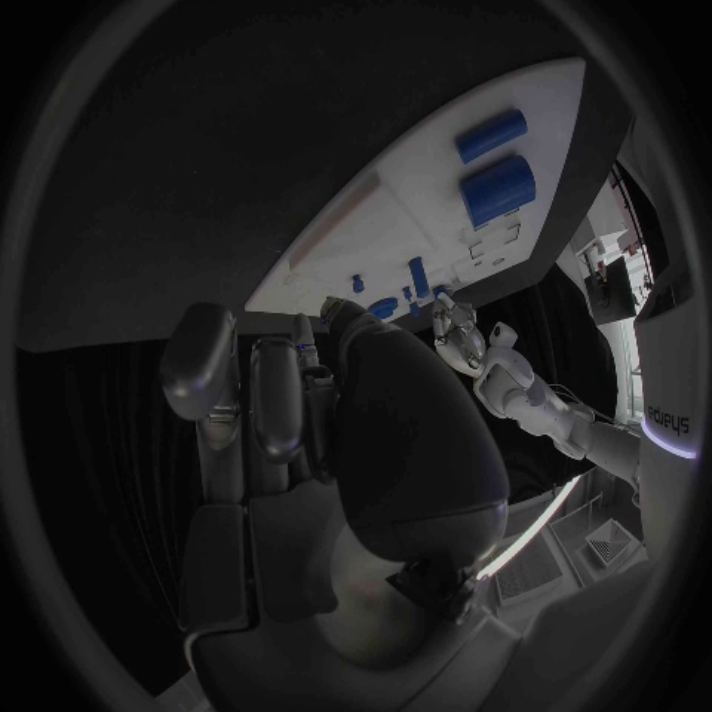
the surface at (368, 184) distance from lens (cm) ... 12.0
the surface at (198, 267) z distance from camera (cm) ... 15.5
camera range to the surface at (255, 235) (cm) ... 15.1
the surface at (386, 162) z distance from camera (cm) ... 11.1
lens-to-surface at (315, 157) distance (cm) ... 10.5
